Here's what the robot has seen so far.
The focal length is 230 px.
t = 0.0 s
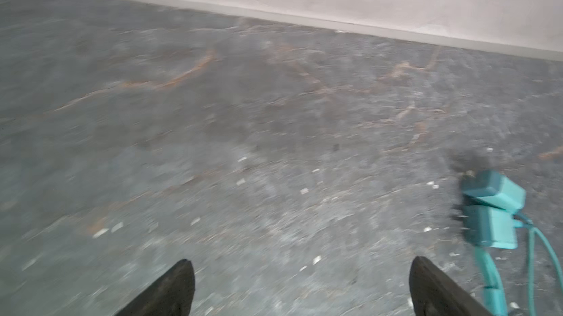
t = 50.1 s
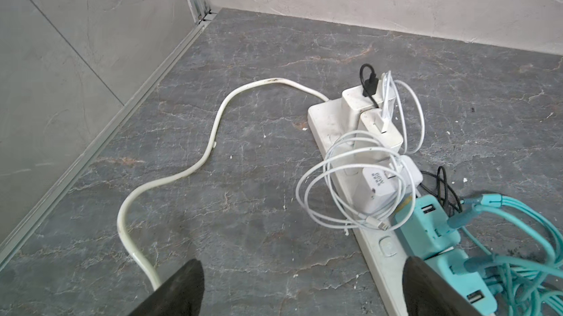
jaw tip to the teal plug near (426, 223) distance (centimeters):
13
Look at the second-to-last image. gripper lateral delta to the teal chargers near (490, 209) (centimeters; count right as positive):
22
